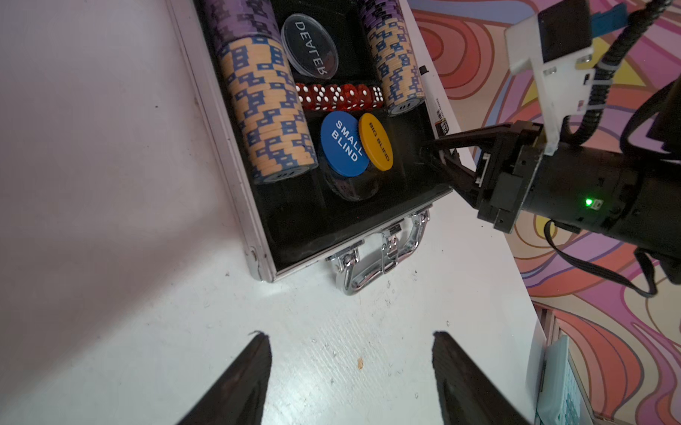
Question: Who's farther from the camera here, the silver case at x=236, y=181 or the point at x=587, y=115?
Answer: the point at x=587, y=115

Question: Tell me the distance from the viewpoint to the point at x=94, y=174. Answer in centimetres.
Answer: The point at x=94, y=174 sits about 11.9 centimetres away.

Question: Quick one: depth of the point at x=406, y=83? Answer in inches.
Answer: 9.0 inches or so.

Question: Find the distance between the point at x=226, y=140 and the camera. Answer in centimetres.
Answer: Its depth is about 13.7 centimetres.

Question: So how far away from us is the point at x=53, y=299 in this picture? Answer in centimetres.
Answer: It's about 10.7 centimetres away.

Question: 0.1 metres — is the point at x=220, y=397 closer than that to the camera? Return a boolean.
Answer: True

